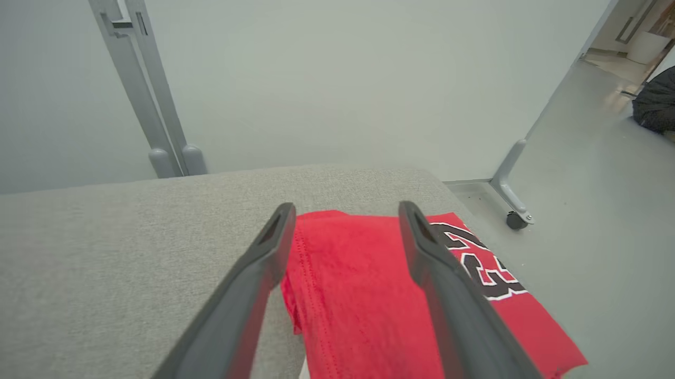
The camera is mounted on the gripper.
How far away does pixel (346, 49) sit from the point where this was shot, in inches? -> 21.8 in
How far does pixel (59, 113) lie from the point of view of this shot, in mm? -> 471 mm
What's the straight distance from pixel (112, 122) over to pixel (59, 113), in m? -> 0.086 m
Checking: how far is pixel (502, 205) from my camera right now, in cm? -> 105.2 cm
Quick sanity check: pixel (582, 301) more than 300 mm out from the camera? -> yes
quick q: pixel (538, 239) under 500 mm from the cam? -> no
